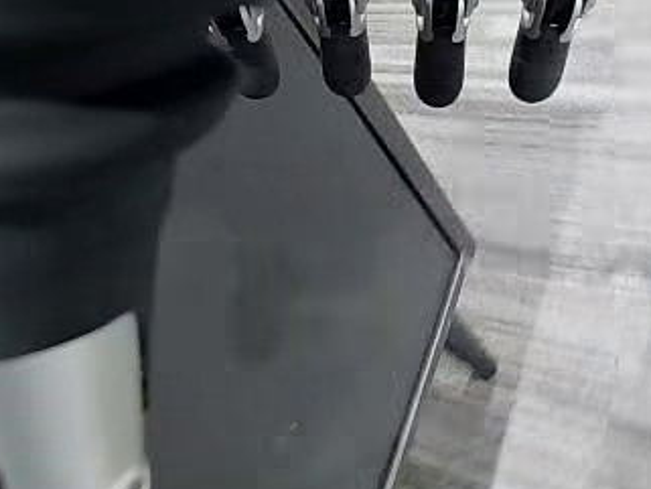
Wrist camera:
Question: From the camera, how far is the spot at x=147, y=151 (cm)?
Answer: 6.7 cm.

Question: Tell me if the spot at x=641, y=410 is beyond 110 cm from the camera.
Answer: No.

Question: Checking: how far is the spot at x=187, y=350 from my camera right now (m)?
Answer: 0.247 m.

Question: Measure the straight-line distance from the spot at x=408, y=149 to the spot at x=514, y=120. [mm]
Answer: 429 mm.

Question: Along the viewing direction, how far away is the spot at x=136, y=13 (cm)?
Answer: 5.8 cm.

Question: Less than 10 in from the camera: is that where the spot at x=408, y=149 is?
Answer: No.

